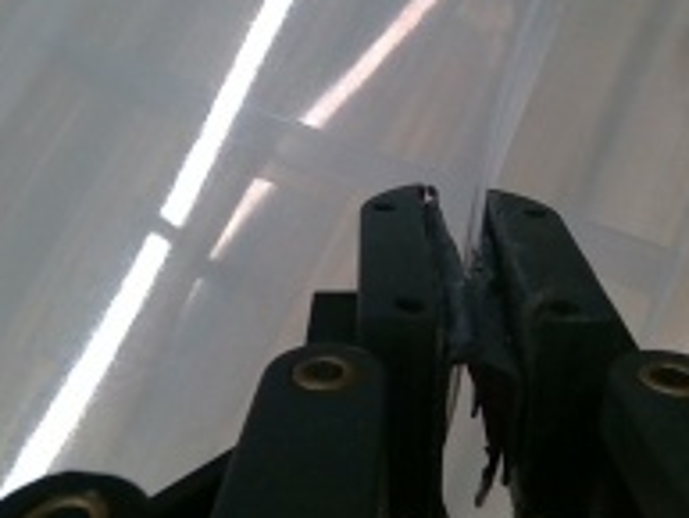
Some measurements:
Looking through the camera, pixel (312, 423) is about 68 mm away.
Pixel (633, 248) sits deeper in the scene than pixel (530, 301), by 201 mm.
The range offset of pixel (498, 291) beyond pixel (369, 359) is 22 mm.
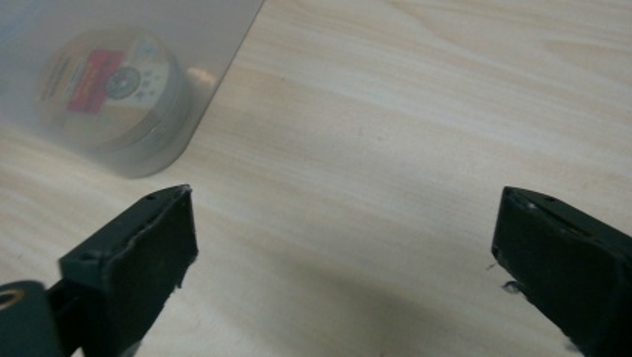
Looking through the camera, pixel (204, 20) is about 198 mm away.
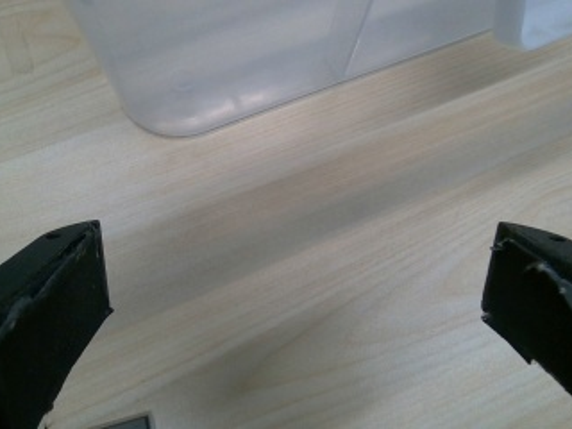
Looking through the camera, pixel (265, 367) is about 140 mm away.
